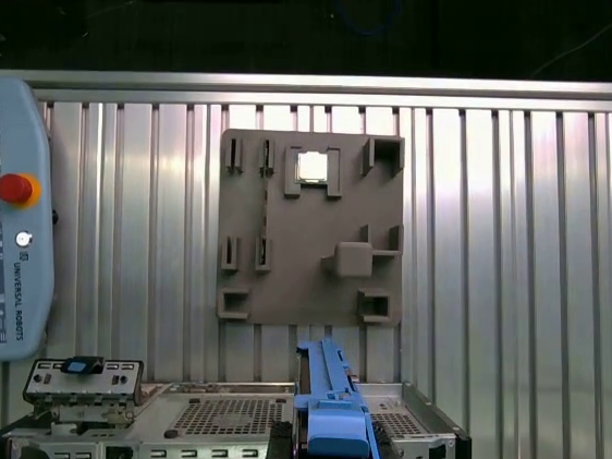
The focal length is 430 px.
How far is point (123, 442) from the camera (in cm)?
30.8
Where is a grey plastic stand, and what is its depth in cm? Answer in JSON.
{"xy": [310, 245], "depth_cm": 48.1}
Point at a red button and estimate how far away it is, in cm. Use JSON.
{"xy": [15, 190], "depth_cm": 42.0}
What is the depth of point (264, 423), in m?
0.354
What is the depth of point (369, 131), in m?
0.500
